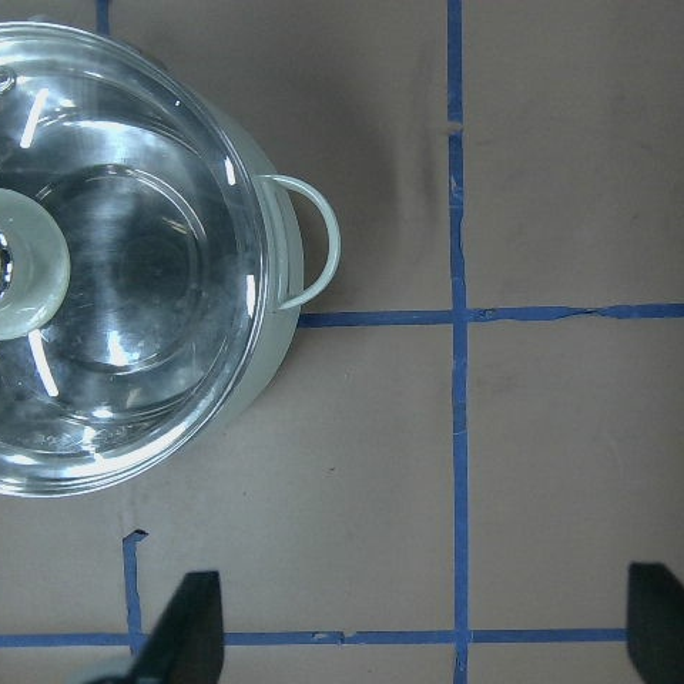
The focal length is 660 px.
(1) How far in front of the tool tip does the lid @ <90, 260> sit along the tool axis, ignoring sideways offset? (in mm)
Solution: ~220 mm.
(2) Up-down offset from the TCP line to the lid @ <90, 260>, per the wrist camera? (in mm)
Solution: Up: 80 mm.
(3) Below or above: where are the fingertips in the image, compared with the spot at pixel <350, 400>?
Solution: Below.
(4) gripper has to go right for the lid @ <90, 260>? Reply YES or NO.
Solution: NO.
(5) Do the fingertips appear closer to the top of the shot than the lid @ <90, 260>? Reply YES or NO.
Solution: NO.
